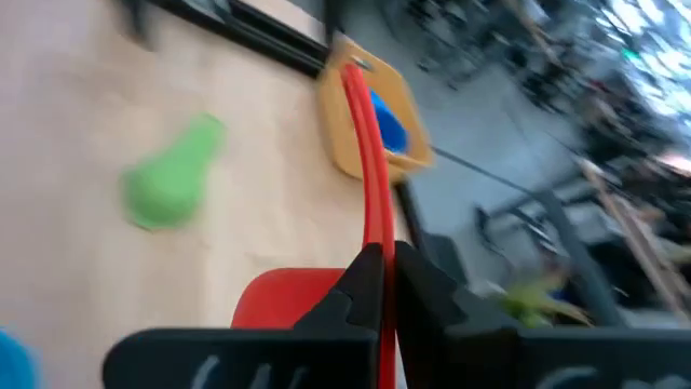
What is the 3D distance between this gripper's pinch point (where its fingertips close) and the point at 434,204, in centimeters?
228.9

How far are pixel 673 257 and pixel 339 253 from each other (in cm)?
268.7

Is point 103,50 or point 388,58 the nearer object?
point 103,50

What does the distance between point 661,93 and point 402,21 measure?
2811 mm

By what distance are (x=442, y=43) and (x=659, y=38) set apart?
221.4 cm

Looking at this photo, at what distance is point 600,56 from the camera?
390.7cm

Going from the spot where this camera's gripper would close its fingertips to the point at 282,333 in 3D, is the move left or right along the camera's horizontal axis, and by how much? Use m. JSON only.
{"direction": "left", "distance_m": 0.017}

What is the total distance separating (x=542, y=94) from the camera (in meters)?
4.320

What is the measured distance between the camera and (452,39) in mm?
3658

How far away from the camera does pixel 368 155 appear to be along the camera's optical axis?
106 mm

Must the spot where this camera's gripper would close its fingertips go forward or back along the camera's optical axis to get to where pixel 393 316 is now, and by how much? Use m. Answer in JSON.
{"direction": "back", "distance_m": 0.020}

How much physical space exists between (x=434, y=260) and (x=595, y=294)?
2.095 metres

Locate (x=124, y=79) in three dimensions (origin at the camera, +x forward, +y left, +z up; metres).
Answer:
(0.335, 0.215, 0.114)

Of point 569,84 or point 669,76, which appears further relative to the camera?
point 569,84

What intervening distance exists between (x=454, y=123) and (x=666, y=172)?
161.3 centimetres

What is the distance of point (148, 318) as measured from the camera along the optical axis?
0.831ft

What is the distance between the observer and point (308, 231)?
39.1 cm

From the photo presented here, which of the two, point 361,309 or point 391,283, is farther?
point 391,283

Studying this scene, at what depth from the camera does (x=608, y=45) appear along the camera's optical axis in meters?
3.849

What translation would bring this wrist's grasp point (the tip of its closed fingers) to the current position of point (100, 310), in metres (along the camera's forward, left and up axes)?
(0.128, 0.179, -0.059)

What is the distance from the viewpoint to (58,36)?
1.028 feet

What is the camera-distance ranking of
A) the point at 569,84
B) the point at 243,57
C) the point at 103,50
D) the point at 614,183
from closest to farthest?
the point at 103,50 → the point at 243,57 → the point at 614,183 → the point at 569,84

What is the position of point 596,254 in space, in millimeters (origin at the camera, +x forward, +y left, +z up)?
(2363, -1704, -389)

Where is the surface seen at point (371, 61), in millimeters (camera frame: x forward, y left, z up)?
(552, -40, 215)

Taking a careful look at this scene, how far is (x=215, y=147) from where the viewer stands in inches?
14.39

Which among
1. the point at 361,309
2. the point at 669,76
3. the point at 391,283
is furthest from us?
the point at 669,76

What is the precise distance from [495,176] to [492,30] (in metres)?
1.462
